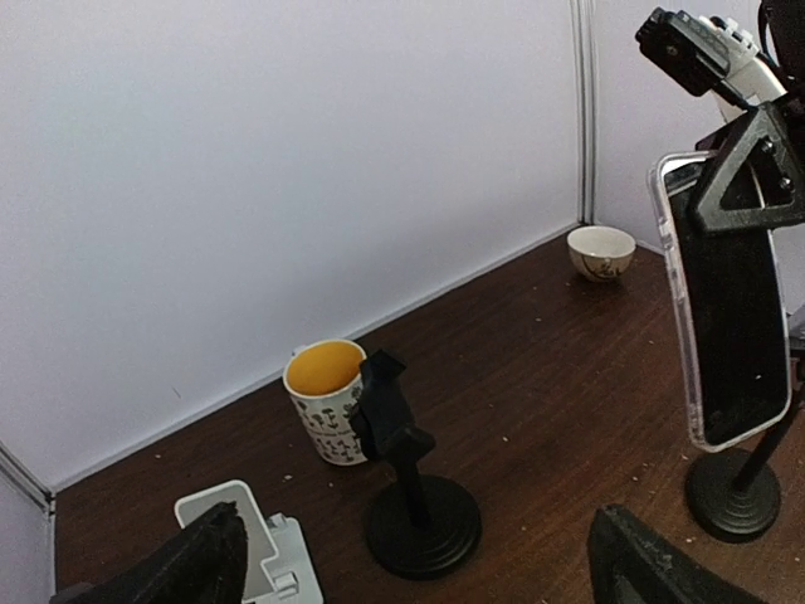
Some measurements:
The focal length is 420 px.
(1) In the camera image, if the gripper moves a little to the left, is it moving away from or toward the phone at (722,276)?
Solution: Away from.
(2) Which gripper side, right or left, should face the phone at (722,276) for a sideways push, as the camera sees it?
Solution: Right.
